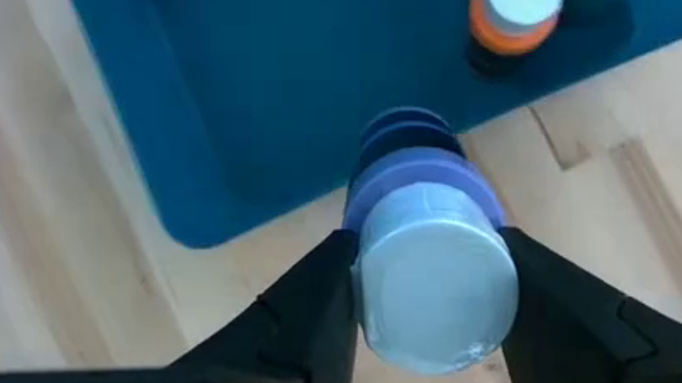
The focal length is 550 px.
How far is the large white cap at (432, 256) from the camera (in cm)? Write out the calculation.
Real size ≈ 3.2 cm
Edge pixels: (423, 184), (449, 372)
Apparent size = √((449 − 423)² + (372 − 184)²) = 190 px
Distance = focal length × real size ÷ apparent size = 550 × 3.2 ÷ 190 = 9.3 cm
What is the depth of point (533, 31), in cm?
19.6
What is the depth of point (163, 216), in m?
0.234
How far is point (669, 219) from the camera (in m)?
0.281
